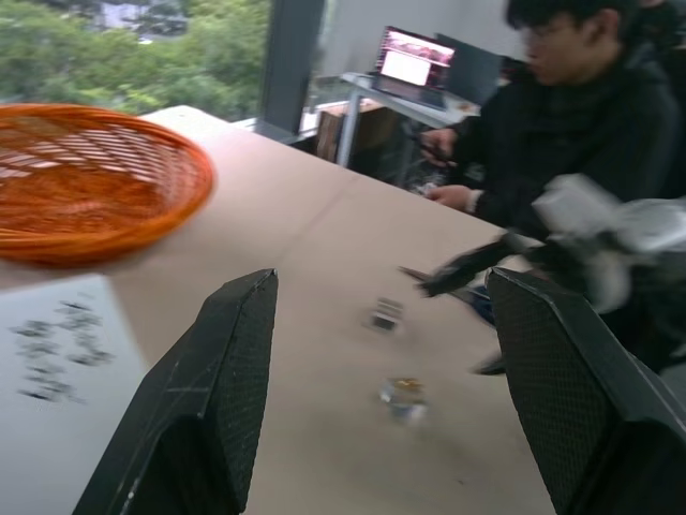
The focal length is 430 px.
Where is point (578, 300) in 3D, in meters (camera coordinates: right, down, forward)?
(0.042, 0.008, 0.077)

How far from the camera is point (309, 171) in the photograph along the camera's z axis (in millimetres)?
728

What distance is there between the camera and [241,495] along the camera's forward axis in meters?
0.07

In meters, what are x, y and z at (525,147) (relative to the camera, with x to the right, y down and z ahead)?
(0.389, -0.232, 0.925)

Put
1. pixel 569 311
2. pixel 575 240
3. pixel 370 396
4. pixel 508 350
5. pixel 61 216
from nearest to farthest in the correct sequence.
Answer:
pixel 569 311
pixel 508 350
pixel 575 240
pixel 370 396
pixel 61 216

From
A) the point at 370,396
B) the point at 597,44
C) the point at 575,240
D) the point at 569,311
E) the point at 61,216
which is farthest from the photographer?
the point at 597,44

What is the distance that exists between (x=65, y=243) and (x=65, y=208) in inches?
4.93

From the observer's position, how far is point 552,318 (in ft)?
0.24

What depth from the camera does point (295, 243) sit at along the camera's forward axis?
21.03 inches

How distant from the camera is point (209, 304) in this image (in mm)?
78

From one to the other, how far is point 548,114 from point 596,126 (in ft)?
0.31

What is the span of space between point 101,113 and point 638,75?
3.104 feet

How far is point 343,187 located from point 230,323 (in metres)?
0.65

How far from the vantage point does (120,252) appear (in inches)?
16.55

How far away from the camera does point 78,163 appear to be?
0.50 meters

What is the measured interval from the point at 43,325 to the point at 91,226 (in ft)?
1.01

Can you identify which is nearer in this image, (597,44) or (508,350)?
(508,350)

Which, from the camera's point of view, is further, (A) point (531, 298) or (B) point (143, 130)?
(B) point (143, 130)

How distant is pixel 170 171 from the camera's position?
0.51 m

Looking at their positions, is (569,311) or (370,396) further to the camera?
(370,396)

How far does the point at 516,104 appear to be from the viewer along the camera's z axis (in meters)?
0.95

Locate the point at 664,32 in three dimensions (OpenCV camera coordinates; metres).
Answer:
(0.618, -0.431, 0.832)

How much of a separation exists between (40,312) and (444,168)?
3.383 feet
